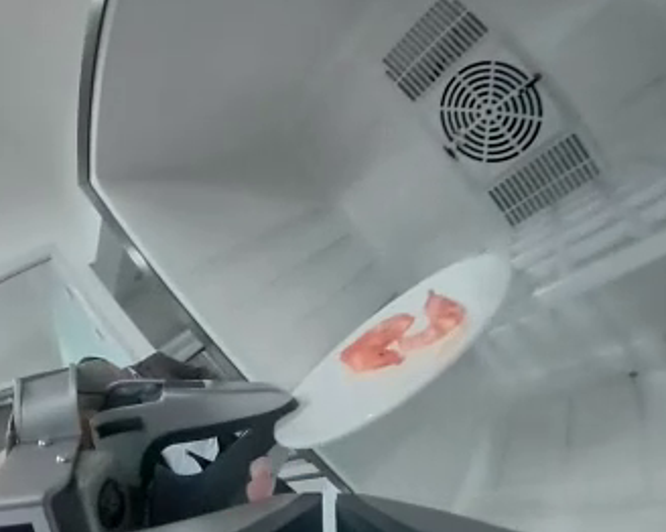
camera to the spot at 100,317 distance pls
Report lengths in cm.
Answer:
Close to 146.3 cm.
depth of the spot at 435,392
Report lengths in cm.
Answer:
Depth: 28.0 cm.
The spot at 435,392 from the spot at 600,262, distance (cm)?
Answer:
They're about 19.3 cm apart.
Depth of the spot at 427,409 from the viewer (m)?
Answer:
The spot at 427,409 sits about 0.263 m away.
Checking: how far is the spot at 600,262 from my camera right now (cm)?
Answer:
It's 22.2 cm away.
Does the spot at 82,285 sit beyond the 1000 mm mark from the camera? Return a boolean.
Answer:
True
